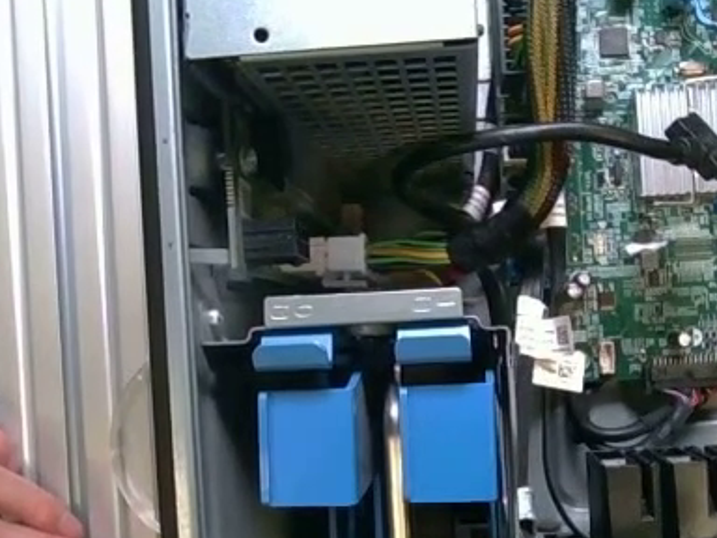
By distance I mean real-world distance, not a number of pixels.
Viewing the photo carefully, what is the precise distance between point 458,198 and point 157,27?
0.540 feet

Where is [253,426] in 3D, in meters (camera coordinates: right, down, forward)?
(-0.028, 0.043, 0.199)

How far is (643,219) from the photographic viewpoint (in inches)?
11.31

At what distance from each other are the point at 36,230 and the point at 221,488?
21.8 cm

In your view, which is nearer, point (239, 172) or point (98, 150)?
point (239, 172)

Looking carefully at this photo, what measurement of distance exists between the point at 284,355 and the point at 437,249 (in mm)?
85

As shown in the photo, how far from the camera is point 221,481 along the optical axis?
0.181 metres

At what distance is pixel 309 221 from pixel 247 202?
0.130ft

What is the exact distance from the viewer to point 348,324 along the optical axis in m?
0.165

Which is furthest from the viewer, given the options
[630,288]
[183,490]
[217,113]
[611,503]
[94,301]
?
[94,301]

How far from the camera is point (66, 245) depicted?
1.149ft

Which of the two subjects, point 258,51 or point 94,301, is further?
point 94,301

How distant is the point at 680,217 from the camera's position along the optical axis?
0.285 metres

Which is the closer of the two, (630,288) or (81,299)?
(630,288)

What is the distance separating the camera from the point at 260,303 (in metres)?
0.199

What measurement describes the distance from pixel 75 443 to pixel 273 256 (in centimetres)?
20.7

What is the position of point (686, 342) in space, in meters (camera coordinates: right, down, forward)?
(0.130, 0.029, 0.278)

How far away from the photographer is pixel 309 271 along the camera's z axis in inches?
8.41

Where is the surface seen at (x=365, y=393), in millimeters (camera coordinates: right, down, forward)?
(2, 30, 173)

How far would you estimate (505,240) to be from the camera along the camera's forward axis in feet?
0.748

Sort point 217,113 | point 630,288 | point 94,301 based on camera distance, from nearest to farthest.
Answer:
point 217,113 → point 630,288 → point 94,301

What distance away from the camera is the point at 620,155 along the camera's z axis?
29.1 cm

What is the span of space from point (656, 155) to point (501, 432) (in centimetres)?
10.9
